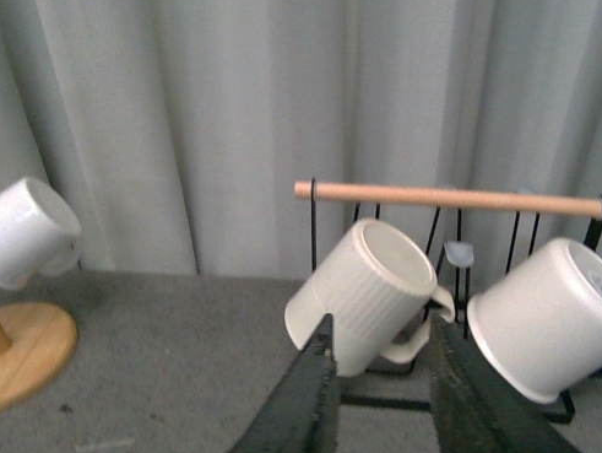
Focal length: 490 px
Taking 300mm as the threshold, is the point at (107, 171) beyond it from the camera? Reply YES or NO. YES
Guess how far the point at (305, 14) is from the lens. 404mm
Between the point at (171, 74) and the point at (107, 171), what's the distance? 118mm
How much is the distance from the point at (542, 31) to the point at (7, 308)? 587mm
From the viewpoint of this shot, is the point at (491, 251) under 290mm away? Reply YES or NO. NO
